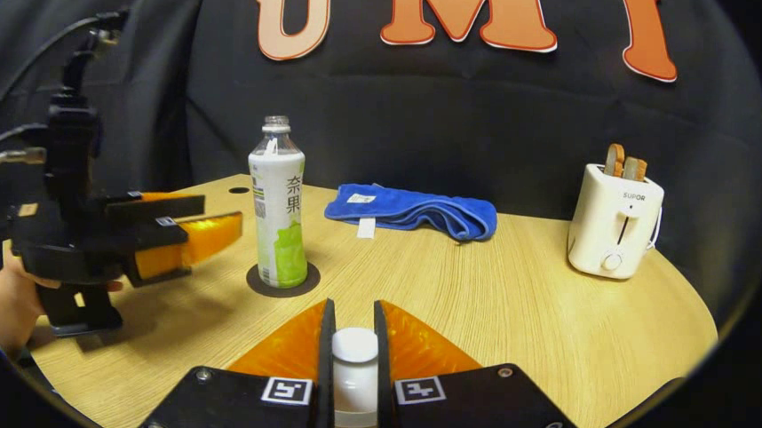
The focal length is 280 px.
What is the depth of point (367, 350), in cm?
9.8
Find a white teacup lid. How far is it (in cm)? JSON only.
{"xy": [355, 344], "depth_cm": 10.2}
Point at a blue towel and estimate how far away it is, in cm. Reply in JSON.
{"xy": [415, 208], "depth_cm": 47.6}
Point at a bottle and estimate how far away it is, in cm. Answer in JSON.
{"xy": [277, 217], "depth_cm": 28.0}
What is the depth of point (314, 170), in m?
0.688
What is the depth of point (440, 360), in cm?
8.3
